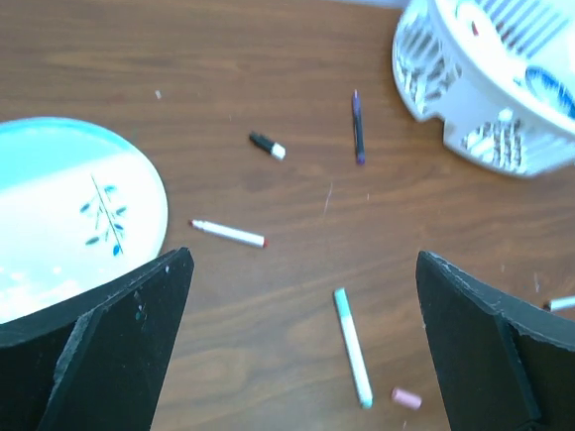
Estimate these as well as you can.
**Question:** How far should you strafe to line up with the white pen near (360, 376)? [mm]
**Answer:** 47 right

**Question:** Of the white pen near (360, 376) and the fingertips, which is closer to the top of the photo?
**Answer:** the fingertips

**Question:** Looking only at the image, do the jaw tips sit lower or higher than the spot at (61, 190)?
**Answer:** lower

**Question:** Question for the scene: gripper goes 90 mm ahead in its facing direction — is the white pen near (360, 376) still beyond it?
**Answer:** no

